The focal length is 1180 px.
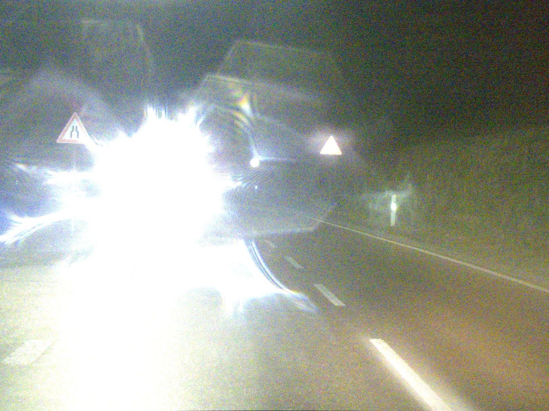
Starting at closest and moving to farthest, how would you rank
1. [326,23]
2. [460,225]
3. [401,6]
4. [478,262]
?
[478,262] → [460,225] → [326,23] → [401,6]

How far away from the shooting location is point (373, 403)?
8164 millimetres

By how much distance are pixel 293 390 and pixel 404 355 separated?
72.9 inches

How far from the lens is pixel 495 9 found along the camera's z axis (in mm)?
40659

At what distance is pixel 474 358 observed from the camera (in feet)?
33.4

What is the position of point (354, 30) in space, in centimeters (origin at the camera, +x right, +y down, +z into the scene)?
(317, -684, 4631)

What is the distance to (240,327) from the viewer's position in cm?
1184

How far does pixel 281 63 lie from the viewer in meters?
46.6

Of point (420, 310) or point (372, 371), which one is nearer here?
point (372, 371)

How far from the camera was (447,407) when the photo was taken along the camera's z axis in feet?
26.6

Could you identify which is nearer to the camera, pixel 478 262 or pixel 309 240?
pixel 478 262

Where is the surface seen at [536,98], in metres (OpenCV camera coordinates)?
(7.96, -3.24, 35.76)

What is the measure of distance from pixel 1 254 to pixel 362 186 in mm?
27731

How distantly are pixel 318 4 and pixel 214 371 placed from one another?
38.1 meters

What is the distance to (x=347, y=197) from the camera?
46748mm

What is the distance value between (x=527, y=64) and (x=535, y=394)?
94.8 ft

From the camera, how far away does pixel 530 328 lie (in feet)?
40.5

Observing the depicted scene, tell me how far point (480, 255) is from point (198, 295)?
835cm

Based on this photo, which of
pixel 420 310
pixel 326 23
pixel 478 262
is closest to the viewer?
pixel 420 310

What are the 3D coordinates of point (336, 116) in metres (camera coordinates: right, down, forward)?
(2.46, -3.51, 46.65)

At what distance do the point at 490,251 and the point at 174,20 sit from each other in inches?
396

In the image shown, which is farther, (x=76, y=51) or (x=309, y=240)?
(x=309, y=240)

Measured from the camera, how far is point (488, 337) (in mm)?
11321
